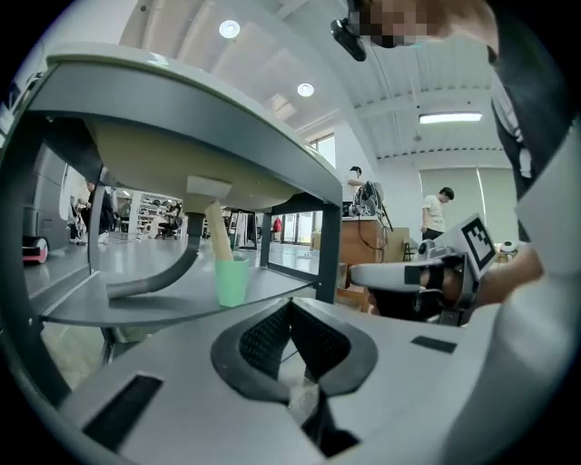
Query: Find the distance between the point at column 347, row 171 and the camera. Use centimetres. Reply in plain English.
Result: The point at column 347, row 171 is at a depth of 387.4 cm.
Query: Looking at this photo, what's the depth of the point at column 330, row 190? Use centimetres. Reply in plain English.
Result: The point at column 330, row 190 lies at roughly 35.7 cm from the camera.
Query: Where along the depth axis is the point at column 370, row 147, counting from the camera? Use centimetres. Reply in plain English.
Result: Relative to the camera, the point at column 370, row 147 sits at a depth of 248.3 cm.
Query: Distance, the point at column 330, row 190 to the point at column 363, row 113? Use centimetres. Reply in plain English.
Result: The distance from the point at column 330, row 190 to the point at column 363, row 113 is 258.3 cm.
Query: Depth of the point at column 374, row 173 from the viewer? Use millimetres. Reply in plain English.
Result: From the lens, the point at column 374, row 173 is about 3324 mm away.
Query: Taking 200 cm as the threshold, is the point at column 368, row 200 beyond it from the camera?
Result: no
